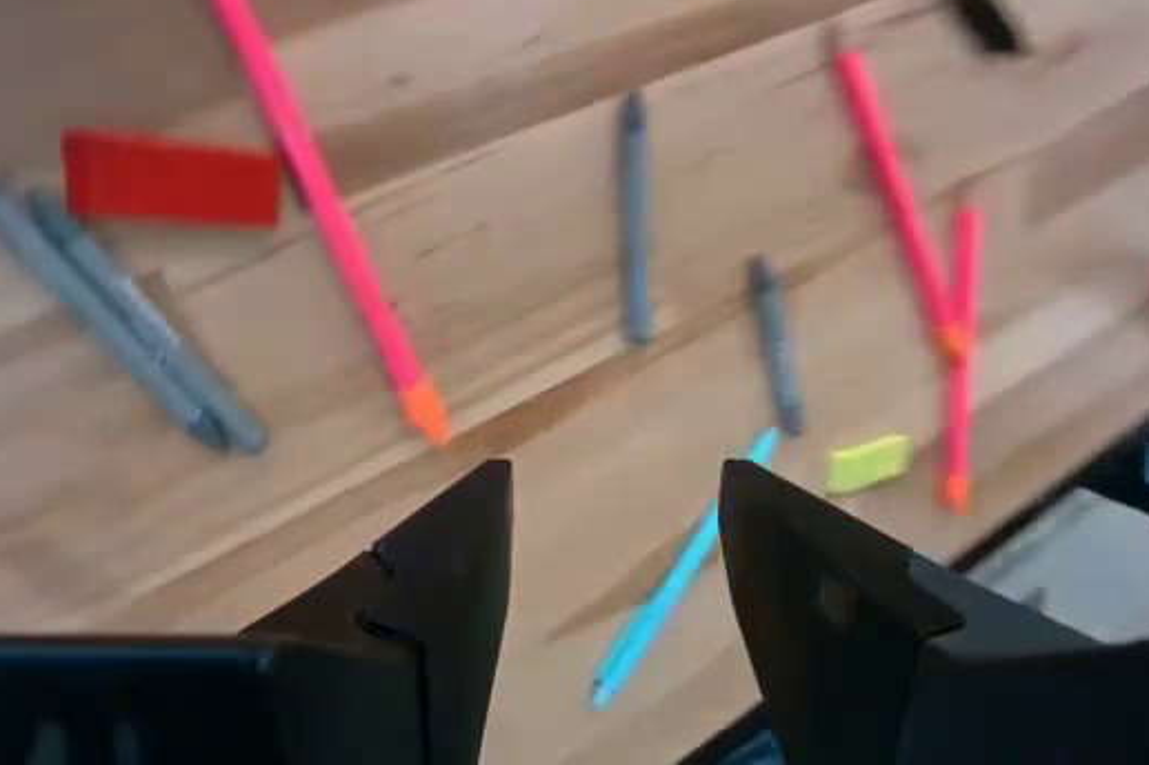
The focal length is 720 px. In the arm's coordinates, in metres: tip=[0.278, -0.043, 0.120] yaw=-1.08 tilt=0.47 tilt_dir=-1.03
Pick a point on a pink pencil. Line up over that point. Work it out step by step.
Pink pencil: pixel (327, 210)
Spot straight below the gripper: (397, 305)
Error right in the image: about -0.019 m
Error up in the image: about 0.030 m
Image right, in the arm's axes = (cos(yaw), sin(yaw)) = (cos(-1.08), sin(-1.08)) = (0.471, -0.882)
Image up, in the arm's axes = (-sin(yaw), cos(yaw)) = (0.882, 0.471)
Move = error right * image right + error up * image up = -0.019 * (0.471, -0.882) + 0.030 * (0.882, 0.471) = (0.018, 0.031) m
Goal = tip + move = (0.278, -0.043) + (0.018, 0.031) = (0.296, -0.012) m
Distance to move = sqrt(0.018^2 + 0.031^2) = 0.036 m
Lined up to begin with (within 0.02 m)? 0.036 >= 0.02, so no
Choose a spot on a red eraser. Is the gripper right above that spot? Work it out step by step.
Red eraser: pixel (174, 181)
Spot straight below the gripper: (397, 305)
Error right in the image: about -0.057 m
Error up in the image: about 0.041 m
Image right, in the arm's axes = (cos(yaw), sin(yaw)) = (cos(-1.08), sin(-1.08)) = (0.471, -0.882)
Image up, in the arm's axes = (-sin(yaw), cos(yaw)) = (0.882, 0.471)
Move = error right * image right + error up * image up = -0.057 * (0.471, -0.882) + 0.041 * (0.882, 0.471) = (0.009, 0.070) m
Goal = tip + move = (0.278, -0.043) + (0.009, 0.070) = (0.287, 0.027) m
Distance to move = sqrt(0.009^2 + 0.070^2) = 0.071 m
Lined up (within 0.02 m)? 0.071 >= 0.02, so no
